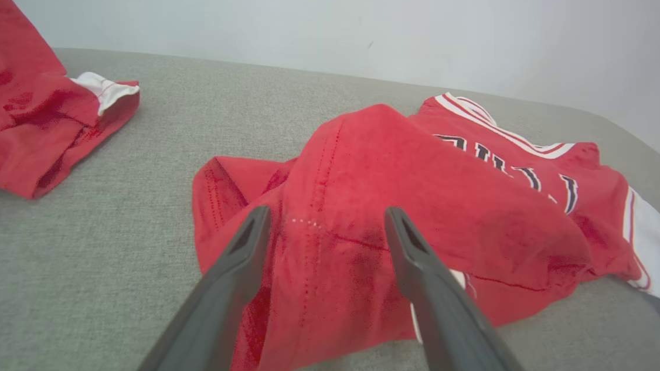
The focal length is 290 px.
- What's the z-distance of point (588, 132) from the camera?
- Roughly 43.7 centimeters.
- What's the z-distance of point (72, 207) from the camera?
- Roughly 14.9 centimeters.
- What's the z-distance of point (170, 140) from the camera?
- Roughly 20.6 centimeters.
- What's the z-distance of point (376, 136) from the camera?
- Roughly 14.1 centimeters.
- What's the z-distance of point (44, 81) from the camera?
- Roughly 17.7 centimeters.
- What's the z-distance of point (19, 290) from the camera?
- Roughly 11.5 centimeters.
